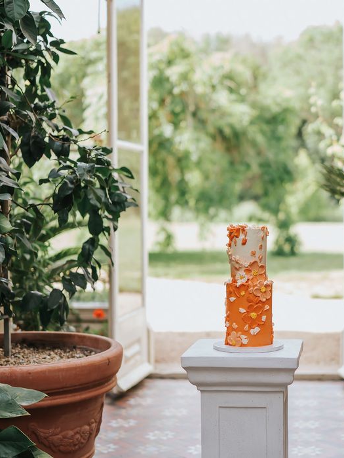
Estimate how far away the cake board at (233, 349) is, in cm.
254.1
